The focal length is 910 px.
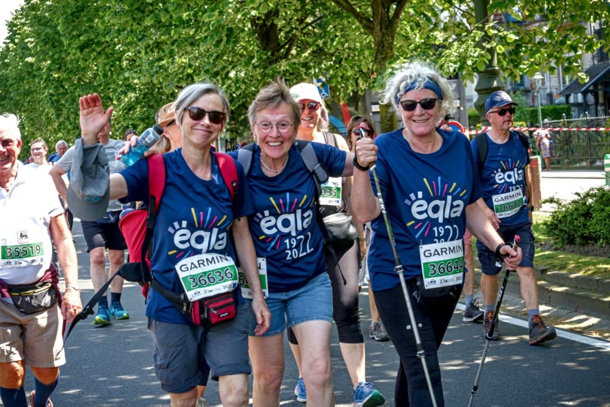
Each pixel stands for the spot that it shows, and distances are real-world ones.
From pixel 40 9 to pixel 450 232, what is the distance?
98.4 ft

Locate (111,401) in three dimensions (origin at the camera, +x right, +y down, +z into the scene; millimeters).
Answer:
(-1403, 1436, 6609)

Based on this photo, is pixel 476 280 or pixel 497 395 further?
pixel 476 280

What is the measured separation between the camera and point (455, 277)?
4.44m

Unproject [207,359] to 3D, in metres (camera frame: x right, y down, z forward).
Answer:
(-0.47, 0.75, 4.39)

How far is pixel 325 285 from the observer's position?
4895 millimetres

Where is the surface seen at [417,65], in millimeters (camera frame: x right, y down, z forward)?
(580, -714, 4703)

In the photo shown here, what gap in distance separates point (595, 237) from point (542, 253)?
2.20 ft

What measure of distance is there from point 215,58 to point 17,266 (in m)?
13.0

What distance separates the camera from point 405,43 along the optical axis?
18.3 metres

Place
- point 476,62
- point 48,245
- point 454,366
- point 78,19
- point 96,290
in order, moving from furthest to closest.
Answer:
1. point 78,19
2. point 476,62
3. point 96,290
4. point 454,366
5. point 48,245

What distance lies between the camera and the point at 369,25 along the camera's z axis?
14.2 meters

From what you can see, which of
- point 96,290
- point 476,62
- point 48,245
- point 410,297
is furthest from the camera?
point 476,62

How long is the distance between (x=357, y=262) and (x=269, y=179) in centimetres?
144

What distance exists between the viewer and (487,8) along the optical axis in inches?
461

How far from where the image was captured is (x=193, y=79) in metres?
20.5

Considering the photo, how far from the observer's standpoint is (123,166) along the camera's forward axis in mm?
9062

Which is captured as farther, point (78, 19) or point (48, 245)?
point (78, 19)

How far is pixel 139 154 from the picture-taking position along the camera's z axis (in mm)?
4512

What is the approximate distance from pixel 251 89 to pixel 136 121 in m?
12.6

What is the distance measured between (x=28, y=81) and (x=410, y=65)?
34.7m

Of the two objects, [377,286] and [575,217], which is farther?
[575,217]

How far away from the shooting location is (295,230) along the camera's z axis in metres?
4.73
